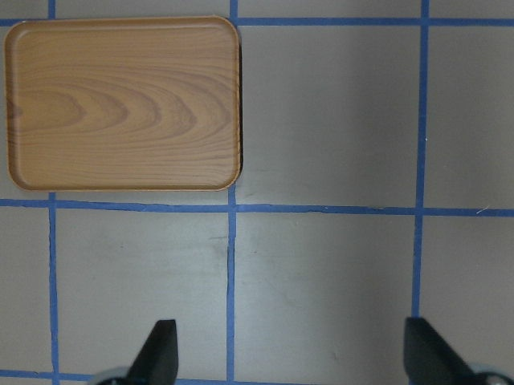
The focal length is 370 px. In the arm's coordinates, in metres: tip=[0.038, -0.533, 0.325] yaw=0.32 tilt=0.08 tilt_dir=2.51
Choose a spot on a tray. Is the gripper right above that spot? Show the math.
Tray: at (122, 103)
Going straight down, the gripper lands at: (281, 227)
Error right in the image: about -0.206 m
Error up in the image: about 0.165 m
Image right, in the arm's axes = (cos(yaw), sin(yaw)) = (cos(0.32), sin(0.32)) = (0.949, 0.315)
Image up, in the arm's axes = (-sin(yaw), cos(yaw)) = (-0.315, 0.949)
Move = error right * image right + error up * image up = -0.206 * (0.949, 0.315) + 0.165 * (-0.315, 0.949) = (-0.247, 0.092) m
Goal = tip + move = (0.038, -0.533) + (-0.247, 0.092) = (-0.209, -0.441) m
Length of the move = sqrt((-0.247)^2 + 0.092^2) = 0.264 m
Lined up (within 0.02 m)? 0.264 >= 0.02, so no
